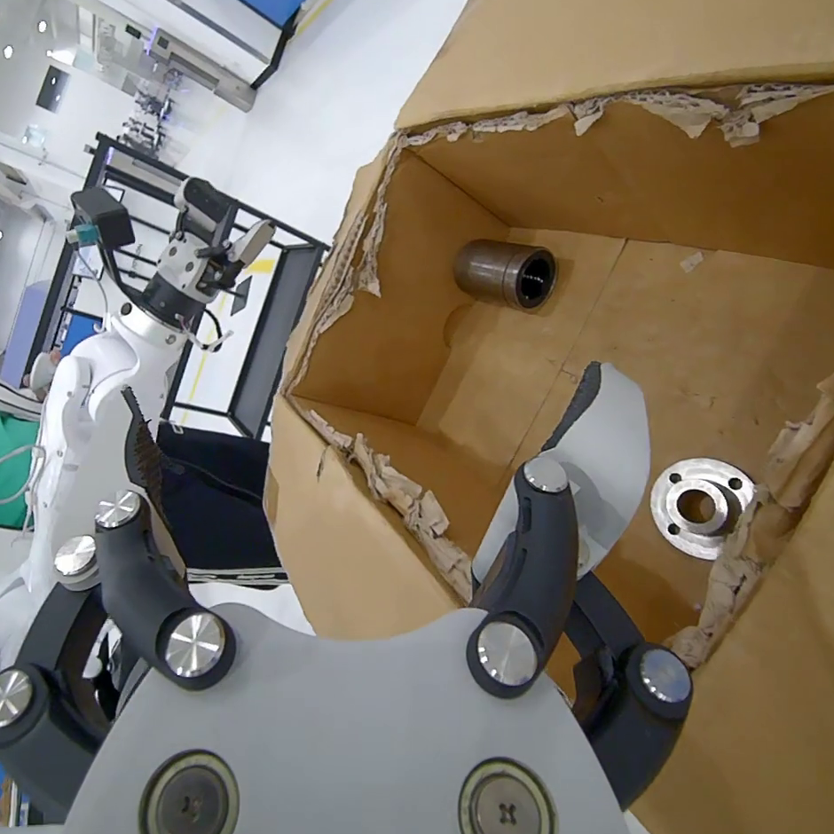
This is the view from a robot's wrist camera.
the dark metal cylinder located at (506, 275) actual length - 0.092 meters
